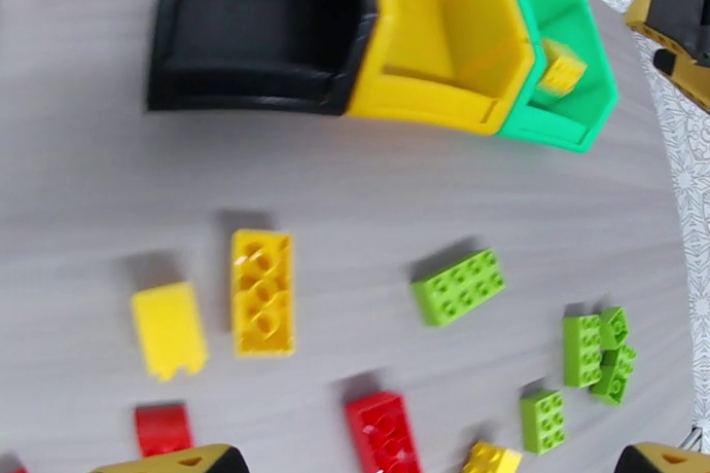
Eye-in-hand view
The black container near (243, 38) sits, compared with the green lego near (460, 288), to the left in the photo.
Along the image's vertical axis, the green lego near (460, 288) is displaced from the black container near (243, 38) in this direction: down.
